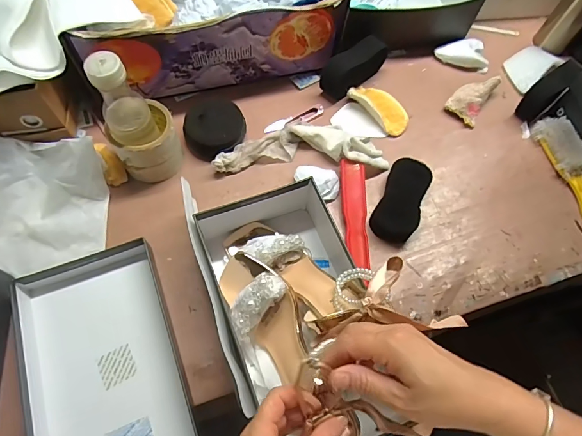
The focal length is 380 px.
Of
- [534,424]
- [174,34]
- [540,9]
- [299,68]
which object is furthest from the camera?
[540,9]

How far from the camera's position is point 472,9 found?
0.662m

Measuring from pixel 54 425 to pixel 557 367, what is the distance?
3.934 ft

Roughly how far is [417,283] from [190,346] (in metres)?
0.309

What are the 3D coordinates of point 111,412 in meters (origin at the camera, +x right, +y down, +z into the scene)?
(-0.206, 0.223, 0.442)

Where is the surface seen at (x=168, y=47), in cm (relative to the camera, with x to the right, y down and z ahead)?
(-17.4, -24.1, 54.4)

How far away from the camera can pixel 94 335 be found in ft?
1.546

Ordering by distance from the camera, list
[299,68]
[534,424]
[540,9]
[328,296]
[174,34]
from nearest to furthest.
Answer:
[534,424] < [328,296] < [174,34] < [299,68] < [540,9]

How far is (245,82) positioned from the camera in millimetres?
650

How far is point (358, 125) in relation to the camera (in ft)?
2.078

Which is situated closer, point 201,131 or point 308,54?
point 201,131

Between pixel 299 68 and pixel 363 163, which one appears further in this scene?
pixel 299 68

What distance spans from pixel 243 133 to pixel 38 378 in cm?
41.6

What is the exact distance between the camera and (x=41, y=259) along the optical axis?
0.517 metres

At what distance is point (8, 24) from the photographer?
467 mm

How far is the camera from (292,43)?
1.962 ft

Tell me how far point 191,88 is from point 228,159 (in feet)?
0.513

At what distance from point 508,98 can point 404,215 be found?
322 mm

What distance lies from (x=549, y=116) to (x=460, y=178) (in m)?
0.200

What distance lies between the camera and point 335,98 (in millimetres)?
645

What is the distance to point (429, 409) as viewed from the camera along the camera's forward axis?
0.927 ft

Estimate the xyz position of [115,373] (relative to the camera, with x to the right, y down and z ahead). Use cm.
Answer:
(-21.0, 18.6, 46.0)

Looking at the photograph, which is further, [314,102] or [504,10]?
[504,10]
